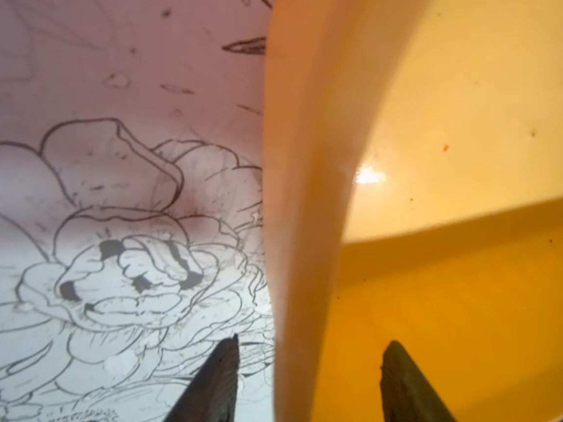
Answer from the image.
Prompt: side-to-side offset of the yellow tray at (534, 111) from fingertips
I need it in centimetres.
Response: right 8.6 cm

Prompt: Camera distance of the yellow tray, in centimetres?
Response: 13.0 cm

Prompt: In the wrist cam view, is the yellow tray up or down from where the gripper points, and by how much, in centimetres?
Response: up 5.0 cm

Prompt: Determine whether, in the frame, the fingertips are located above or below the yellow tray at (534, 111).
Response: below

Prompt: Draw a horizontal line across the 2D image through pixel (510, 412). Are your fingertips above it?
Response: yes

